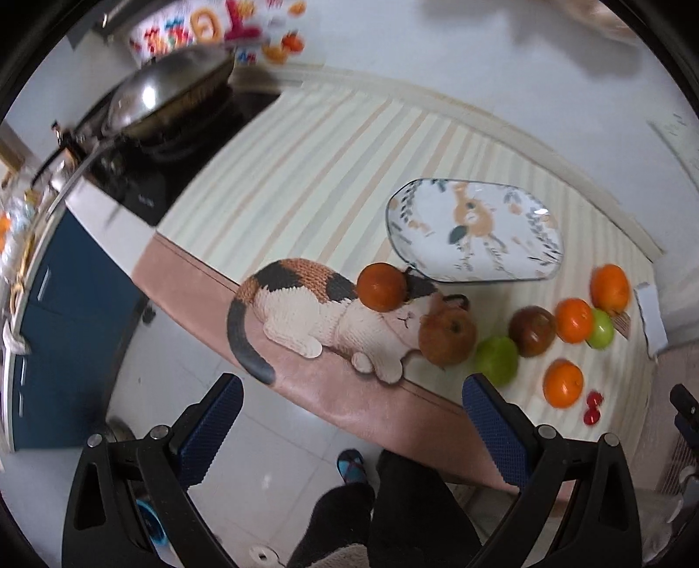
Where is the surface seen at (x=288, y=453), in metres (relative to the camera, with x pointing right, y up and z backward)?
(-0.260, -0.651, -0.957)

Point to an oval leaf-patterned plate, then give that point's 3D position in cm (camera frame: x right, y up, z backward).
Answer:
(474, 229), at (17.2, 9.5, -34.1)

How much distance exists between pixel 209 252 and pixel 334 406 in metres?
0.276

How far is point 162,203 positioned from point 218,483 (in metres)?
1.190

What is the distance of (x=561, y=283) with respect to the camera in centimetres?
32.1

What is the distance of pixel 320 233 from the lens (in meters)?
0.353

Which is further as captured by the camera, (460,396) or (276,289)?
(276,289)

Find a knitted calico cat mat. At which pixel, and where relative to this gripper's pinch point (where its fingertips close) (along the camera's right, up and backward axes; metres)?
(315,313), offset (-0.044, 0.015, -0.191)

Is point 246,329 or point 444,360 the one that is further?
point 246,329

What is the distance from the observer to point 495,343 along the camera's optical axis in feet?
0.854

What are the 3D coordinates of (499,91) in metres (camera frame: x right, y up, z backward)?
(0.264, 0.365, -0.318)

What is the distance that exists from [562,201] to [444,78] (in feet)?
1.046

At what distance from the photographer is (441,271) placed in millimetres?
315

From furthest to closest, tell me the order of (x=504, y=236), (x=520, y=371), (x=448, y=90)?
(x=448, y=90) → (x=504, y=236) → (x=520, y=371)

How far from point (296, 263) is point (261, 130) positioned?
31.0cm

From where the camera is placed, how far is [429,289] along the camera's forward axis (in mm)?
325

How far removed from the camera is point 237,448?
0.956 metres

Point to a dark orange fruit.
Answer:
(382,286)

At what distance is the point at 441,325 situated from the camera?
0.257 metres

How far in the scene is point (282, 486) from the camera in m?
0.913
